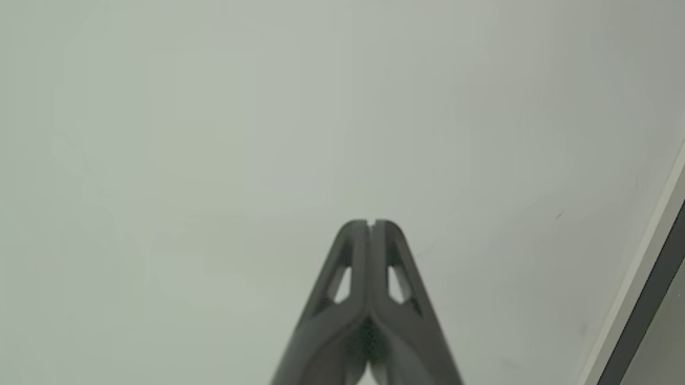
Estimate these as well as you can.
proximity winner the spot at (306, 243) vs the spot at (260, 359) = The spot at (306, 243).
depth of the spot at (365, 186) = 0.612 m.
camera-to-spot at (439, 208) distance = 0.629 m.
range to the spot at (480, 172) = 0.604 m.
